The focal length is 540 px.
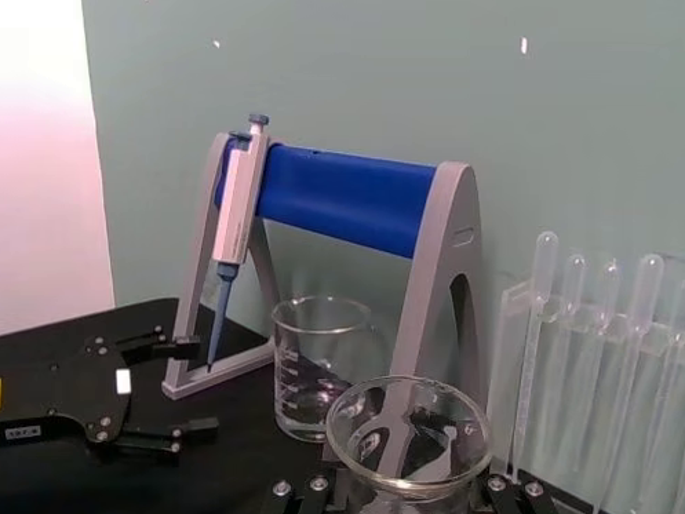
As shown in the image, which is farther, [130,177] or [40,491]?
[130,177]

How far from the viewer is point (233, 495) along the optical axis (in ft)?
1.44

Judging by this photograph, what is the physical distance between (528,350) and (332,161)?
0.711ft

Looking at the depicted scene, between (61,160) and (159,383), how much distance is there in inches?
22.40

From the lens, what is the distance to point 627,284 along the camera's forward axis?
0.34 meters

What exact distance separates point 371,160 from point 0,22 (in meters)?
0.77

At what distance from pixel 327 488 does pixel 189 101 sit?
28.26 inches

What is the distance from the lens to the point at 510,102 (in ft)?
1.40

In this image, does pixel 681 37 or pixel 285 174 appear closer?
pixel 681 37

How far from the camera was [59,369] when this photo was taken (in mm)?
354

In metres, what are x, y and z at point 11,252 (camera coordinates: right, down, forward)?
(-0.570, -0.007, 0.971)

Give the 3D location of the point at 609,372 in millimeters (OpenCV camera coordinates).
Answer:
(206, 89, 402)

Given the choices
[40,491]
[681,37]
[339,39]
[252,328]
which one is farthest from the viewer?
[252,328]

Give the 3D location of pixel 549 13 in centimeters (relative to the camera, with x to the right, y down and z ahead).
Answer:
(15.2, -18.0, 39.2)

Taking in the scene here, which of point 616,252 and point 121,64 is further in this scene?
point 121,64

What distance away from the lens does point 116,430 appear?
33.0 cm

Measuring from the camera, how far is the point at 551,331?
0.43 metres

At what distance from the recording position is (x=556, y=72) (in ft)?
1.30

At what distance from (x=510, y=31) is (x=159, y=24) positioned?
0.56m

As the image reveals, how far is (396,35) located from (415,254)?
23.1 cm

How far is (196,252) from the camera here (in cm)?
55.8

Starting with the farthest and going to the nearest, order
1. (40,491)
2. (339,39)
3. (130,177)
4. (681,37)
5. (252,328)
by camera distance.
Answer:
(130,177) → (252,328) → (339,39) → (40,491) → (681,37)

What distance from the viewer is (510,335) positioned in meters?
0.39
